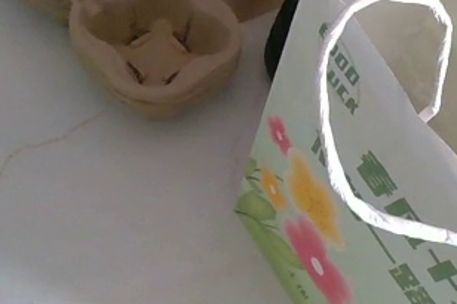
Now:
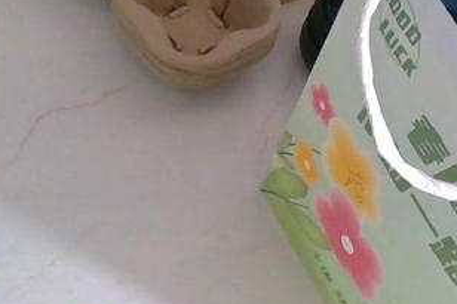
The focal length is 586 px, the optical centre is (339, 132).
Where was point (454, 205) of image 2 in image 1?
[405, 237]
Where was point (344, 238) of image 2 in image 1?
[314, 259]
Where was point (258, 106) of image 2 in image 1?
[227, 126]
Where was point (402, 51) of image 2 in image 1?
[344, 90]
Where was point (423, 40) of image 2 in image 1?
[362, 81]
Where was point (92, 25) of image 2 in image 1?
[55, 59]
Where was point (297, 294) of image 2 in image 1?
out of view
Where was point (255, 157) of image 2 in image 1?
[227, 179]
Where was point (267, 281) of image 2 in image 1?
[246, 301]
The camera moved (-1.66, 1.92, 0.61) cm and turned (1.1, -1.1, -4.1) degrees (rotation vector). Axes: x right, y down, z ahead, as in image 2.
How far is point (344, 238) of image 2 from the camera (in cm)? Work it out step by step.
In image 1: (314, 259)
Lens distortion: small
Corrected for the turn = (314, 259) rotated by (-1.1, 1.1, 4.1) degrees = (316, 269)
Disparity in y = 269 - 238 = 31 px
Pixels from centre = 269 - 132 = 137 px
Depth = (focal length * move down - pixels from centre * move ahead) / disparity = (586 * 1.92 - 137 * 0.61) / 31 = (1125.12 - 83.57) / 31 = 1041.55 / 31 = 33.6 cm
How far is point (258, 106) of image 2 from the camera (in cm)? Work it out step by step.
In image 1: (227, 126)
Lens distortion: small
Corrected for the turn = (227, 126) rotated by (-1.1, 1.1, 4.1) degrees = (239, 130)
Disparity in y = 130 - 106 = 24 px
Pixels from centre = 130 - 132 = -2 px
Depth = (focal length * move down - pixels from centre * move ahead) / disparity = (586 * 1.92 - (-2) * 0.61) / 24 = (1125.12 - (-1.22)) / 24 = 1126.34 / 24 = 46.9 cm
